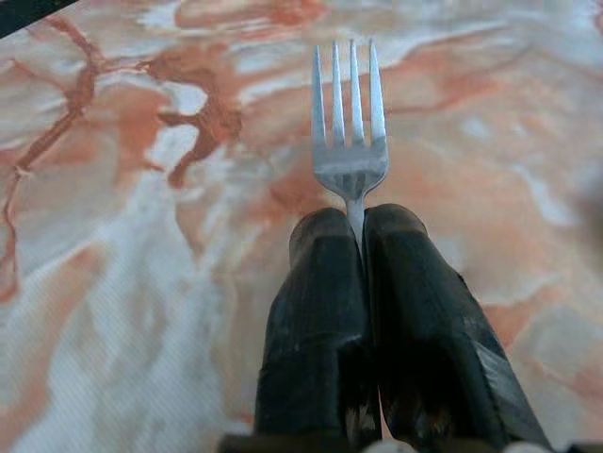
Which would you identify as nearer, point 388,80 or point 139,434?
point 139,434

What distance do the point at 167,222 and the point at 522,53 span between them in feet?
0.639

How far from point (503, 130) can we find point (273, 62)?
124mm

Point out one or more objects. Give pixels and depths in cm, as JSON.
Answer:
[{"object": "fork", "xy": [350, 166], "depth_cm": 11.8}]

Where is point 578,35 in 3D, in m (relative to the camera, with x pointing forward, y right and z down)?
(0.200, 0.147, -0.101)

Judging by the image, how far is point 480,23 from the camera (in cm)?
21.6

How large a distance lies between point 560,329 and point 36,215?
0.639 ft

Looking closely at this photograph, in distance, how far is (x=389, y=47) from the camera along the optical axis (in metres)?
0.209

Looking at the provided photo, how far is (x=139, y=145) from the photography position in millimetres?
177

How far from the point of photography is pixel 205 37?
235 mm

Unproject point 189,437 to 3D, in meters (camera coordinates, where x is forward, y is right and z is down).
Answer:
(0.102, -0.030, 0.057)

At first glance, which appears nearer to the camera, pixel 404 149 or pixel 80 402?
pixel 80 402

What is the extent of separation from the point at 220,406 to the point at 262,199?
7.5cm

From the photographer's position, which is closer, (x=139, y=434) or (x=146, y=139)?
(x=139, y=434)

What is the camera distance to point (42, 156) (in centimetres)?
18.0

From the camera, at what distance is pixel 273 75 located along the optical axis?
0.203 m

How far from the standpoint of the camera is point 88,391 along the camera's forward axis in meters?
0.111

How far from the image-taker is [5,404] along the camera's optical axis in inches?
4.38
